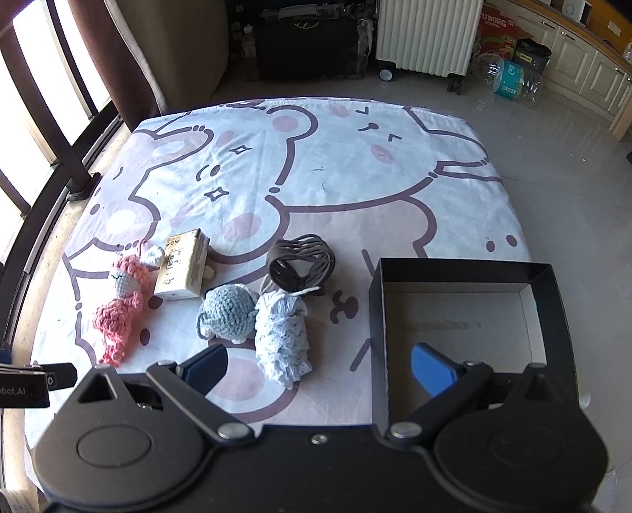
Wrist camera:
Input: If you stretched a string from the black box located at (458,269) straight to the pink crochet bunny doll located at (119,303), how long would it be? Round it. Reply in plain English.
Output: Straight-line distance, the black box located at (458,269) to the pink crochet bunny doll located at (119,303): 36cm.
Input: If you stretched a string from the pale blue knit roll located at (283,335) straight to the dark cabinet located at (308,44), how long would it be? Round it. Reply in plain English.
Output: Straight-line distance, the pale blue knit roll located at (283,335) to the dark cabinet located at (308,44): 96cm.
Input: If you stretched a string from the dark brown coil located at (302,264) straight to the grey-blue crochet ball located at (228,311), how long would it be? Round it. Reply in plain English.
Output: Straight-line distance, the dark brown coil located at (302,264) to the grey-blue crochet ball located at (228,311): 8cm.
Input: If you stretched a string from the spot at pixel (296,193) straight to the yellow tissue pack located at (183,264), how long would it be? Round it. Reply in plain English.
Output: Straight-line distance, the spot at pixel (296,193) to the yellow tissue pack located at (183,264): 17cm.
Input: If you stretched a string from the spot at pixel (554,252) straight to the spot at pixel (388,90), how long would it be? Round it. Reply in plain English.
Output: Straight-line distance, the spot at pixel (554,252) to the spot at pixel (388,90): 74cm.
